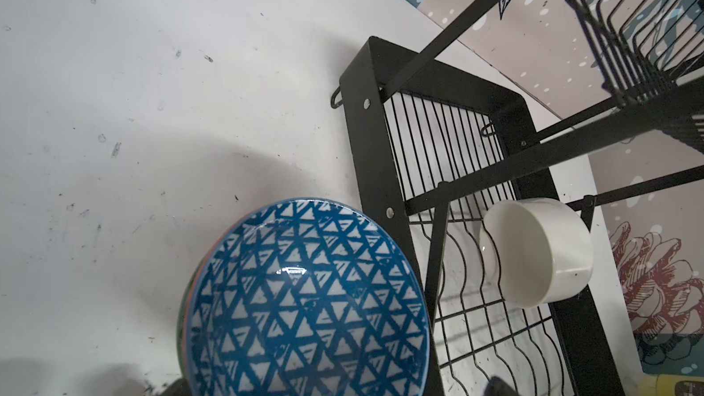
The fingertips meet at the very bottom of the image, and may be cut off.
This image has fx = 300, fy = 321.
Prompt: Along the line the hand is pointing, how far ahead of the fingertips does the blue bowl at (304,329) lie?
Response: About 7.3 centimetres along the axis.

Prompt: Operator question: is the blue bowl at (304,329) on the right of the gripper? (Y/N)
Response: N

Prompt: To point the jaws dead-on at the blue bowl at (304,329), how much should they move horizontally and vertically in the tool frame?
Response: Go 1.8 centimetres to the left and 4.8 centimetres down.

